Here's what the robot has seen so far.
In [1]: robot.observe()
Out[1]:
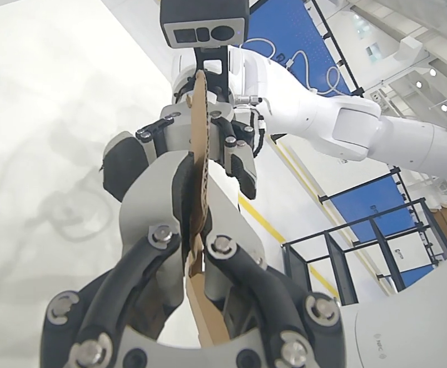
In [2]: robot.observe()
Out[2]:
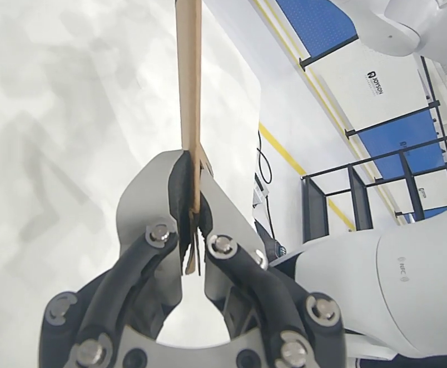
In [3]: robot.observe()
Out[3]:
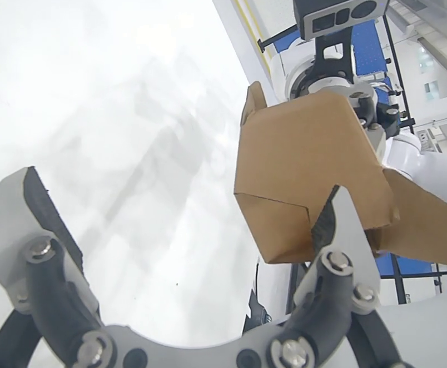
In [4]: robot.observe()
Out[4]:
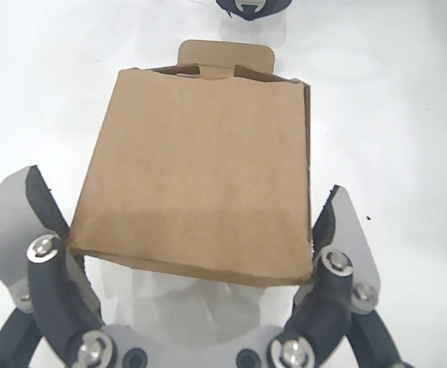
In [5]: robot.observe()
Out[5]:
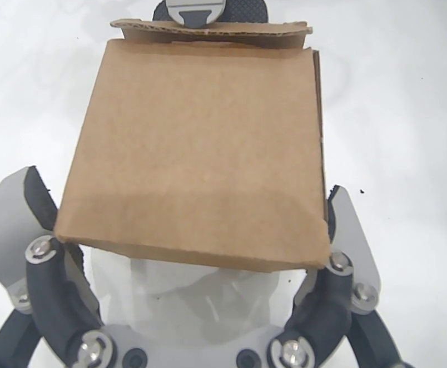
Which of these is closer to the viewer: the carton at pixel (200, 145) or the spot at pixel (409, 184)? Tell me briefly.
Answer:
The carton at pixel (200, 145), I think.
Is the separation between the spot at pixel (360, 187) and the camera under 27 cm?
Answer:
yes
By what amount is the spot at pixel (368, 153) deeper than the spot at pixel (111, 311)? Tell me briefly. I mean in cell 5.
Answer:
Just about 3.7 cm.
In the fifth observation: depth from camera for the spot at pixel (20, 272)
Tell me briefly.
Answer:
That's 7.9 cm.
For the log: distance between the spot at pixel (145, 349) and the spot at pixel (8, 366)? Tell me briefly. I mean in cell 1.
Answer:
Approximately 23.6 cm.
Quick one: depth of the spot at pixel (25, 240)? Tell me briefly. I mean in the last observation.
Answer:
Maybe 7.7 cm.
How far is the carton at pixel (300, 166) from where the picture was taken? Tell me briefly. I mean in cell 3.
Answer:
The carton at pixel (300, 166) sits about 16.3 cm away.
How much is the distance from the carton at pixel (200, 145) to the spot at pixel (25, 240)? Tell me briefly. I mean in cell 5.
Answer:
~6.3 cm
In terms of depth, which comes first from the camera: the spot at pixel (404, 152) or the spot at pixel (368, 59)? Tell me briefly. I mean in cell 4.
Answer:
The spot at pixel (404, 152) is closest.
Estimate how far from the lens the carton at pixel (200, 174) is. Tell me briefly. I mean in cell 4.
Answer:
Its depth is about 9.0 cm.
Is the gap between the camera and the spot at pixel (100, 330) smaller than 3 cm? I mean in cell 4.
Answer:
no
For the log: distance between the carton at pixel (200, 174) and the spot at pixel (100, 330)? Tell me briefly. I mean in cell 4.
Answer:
Looks like 5.3 cm.
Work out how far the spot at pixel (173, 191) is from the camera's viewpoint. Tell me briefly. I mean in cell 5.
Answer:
The camera is 7.6 cm from the spot at pixel (173, 191).
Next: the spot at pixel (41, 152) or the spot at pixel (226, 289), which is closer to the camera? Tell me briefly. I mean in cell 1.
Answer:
Pretty sure it's the spot at pixel (226, 289).
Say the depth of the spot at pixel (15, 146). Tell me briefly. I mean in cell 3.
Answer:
Roughly 19.6 cm from the viewpoint.
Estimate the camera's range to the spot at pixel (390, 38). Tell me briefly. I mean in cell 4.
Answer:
Its depth is about 23.5 cm.
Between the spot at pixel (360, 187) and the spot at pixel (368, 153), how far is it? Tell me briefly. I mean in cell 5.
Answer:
The distance is about 2.4 cm.
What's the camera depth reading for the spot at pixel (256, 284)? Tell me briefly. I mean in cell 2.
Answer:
I'd say 7.7 cm.
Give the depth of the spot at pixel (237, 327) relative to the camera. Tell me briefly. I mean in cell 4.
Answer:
Approximately 14.8 cm.
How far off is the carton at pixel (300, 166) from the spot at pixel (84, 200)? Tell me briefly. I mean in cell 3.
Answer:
That's roughly 19.7 cm.
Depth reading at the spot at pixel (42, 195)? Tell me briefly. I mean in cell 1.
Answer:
Close to 27.6 cm.
